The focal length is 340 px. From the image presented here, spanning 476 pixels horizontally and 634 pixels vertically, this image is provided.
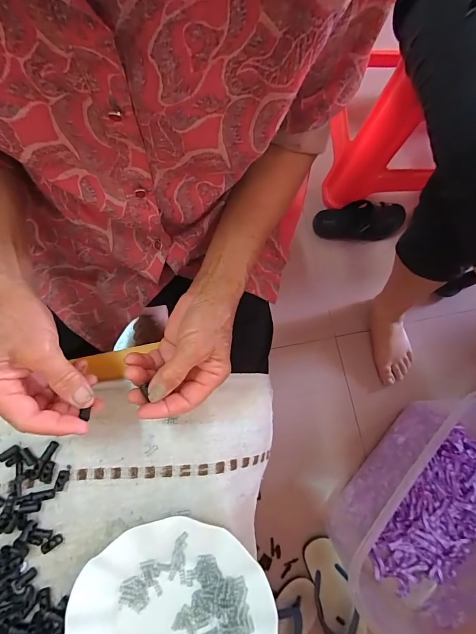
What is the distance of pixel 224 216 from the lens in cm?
38.6

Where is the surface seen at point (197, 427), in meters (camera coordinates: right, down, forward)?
(-0.042, 0.115, 0.361)

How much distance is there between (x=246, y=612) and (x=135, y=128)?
0.436 meters

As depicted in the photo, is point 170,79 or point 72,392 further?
point 72,392

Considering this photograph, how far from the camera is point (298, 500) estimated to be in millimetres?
811

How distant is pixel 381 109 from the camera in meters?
0.696

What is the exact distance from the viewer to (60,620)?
1.048ft

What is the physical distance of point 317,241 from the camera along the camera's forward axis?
0.938 m

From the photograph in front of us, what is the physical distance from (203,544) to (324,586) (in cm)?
60.3

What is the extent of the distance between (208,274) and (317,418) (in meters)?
0.624

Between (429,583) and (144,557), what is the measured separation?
756 millimetres

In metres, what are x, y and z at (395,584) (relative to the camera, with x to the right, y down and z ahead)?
(0.344, 0.584, 0.766)

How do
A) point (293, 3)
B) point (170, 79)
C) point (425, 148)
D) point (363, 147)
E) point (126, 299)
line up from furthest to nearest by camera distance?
point (425, 148) > point (363, 147) > point (126, 299) > point (170, 79) > point (293, 3)

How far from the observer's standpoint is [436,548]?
759mm

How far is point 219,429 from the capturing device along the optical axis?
36.9 centimetres

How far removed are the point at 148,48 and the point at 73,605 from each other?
444mm

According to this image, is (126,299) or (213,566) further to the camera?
(126,299)

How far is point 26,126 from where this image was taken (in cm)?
26.1

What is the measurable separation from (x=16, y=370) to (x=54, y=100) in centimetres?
20.5

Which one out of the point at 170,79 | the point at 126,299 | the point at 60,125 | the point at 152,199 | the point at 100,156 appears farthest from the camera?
the point at 126,299

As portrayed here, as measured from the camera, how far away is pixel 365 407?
2.792 feet

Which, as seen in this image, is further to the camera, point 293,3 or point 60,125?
point 60,125

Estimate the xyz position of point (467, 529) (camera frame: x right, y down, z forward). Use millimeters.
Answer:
(495, 458, 757)
